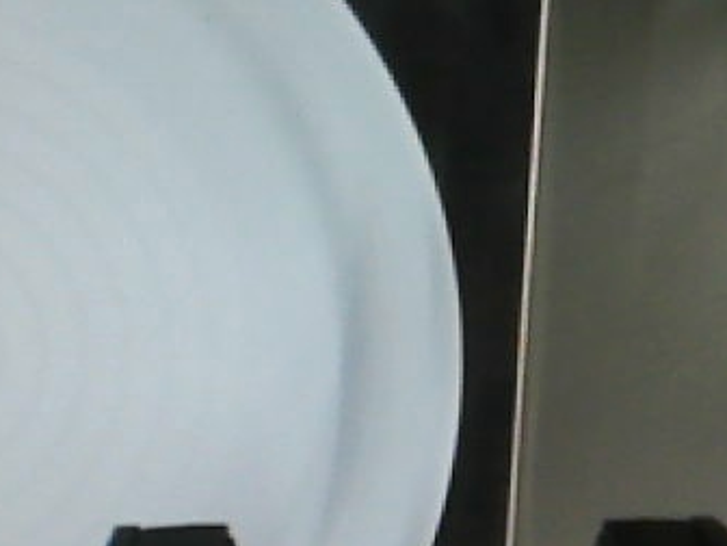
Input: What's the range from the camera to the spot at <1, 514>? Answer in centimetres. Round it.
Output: 18 cm.
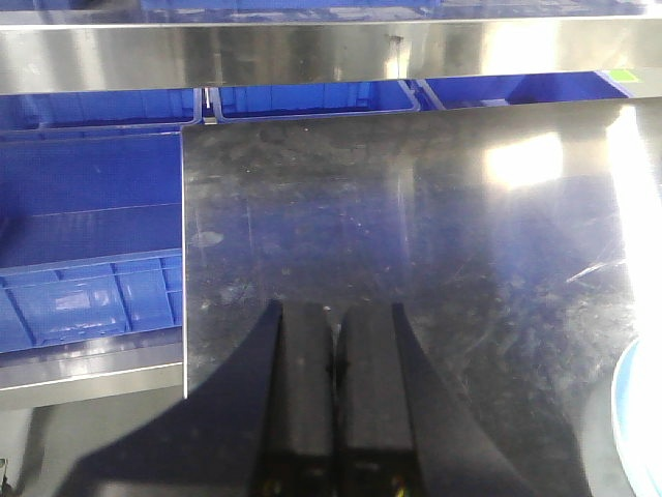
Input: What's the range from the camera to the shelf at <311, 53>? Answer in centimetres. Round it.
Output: 44 cm.
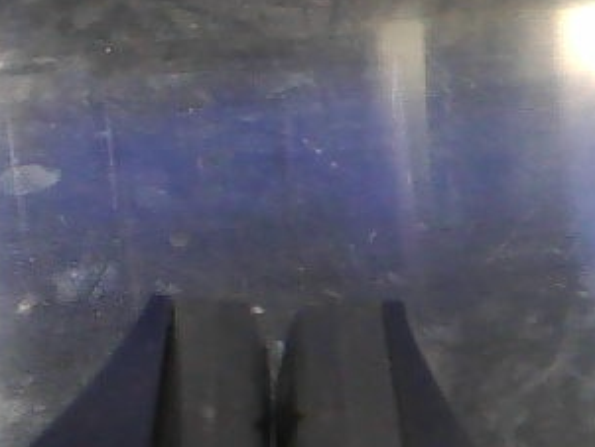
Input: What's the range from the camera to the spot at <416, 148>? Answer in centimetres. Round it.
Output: 43 cm.
